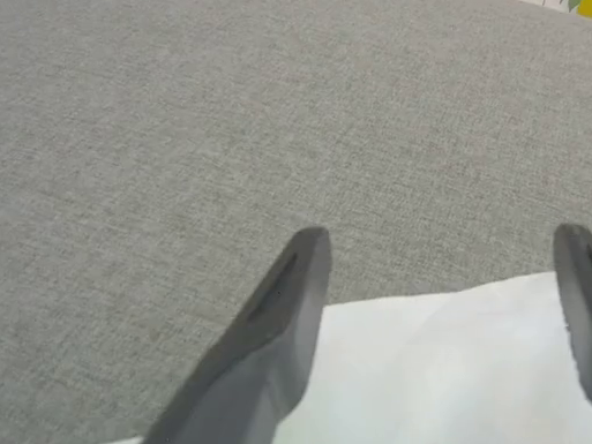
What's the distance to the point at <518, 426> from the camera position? roughly 135mm
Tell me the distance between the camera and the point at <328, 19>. roughly 291mm
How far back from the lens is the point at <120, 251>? roughly 186mm
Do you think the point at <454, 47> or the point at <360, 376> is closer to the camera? the point at <360, 376>
